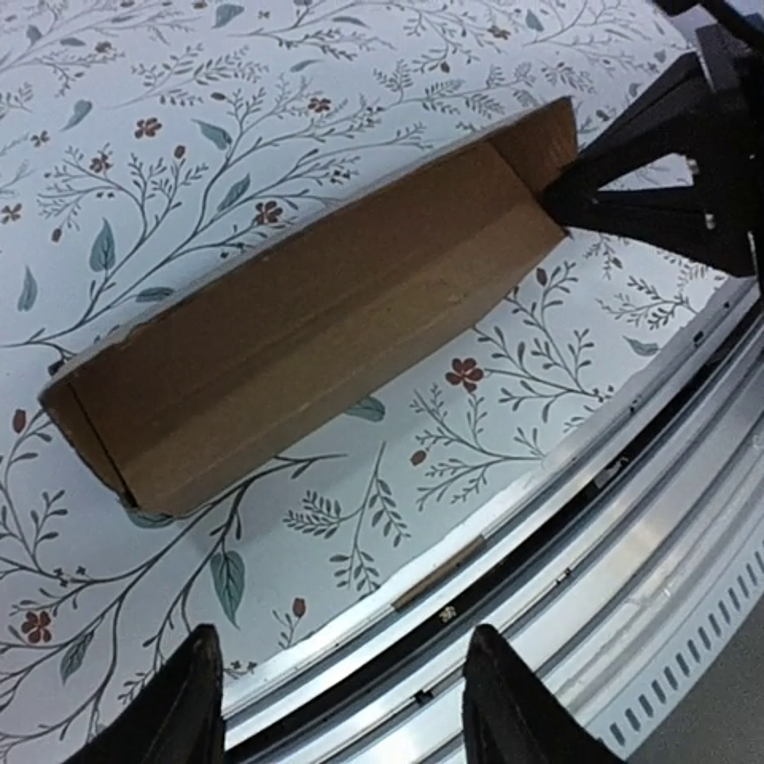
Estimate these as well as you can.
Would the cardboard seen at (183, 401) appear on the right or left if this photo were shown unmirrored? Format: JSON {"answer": "left"}
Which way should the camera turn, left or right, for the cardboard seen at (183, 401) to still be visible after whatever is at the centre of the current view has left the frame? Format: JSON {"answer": "left"}
